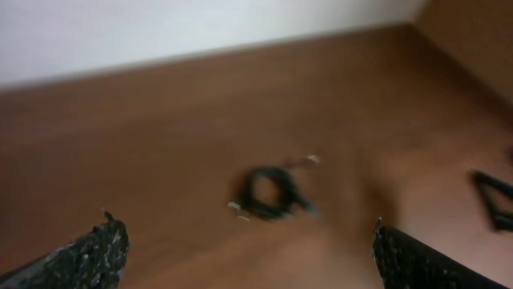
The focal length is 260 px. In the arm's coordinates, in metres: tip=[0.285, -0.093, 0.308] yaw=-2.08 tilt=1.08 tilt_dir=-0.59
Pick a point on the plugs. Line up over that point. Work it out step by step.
Plugs: pixel (277, 212)
Spot straight below the gripper: below the picture
Error right in the picture ~ 0.087 m
Error up in the picture ~ 0.137 m
Picture right, in the arm's axes = (cos(yaw), sin(yaw)) = (cos(-2.08), sin(-2.08)) = (-0.487, -0.873)
Picture up, in the arm's axes = (-sin(yaw), cos(yaw)) = (0.873, -0.487)
Move = error right * picture right + error up * picture up = 0.087 * (-0.487, -0.873) + 0.137 * (0.873, -0.487) = (0.077, -0.143) m
Target = tip + move = (0.285, -0.093) + (0.077, -0.143) = (0.362, -0.236) m
Distance to move = sqrt(0.077**2 + (-0.143)**2) = 0.162 m
Lined up already (within 0.02 m)? 0.162 >= 0.02, so no
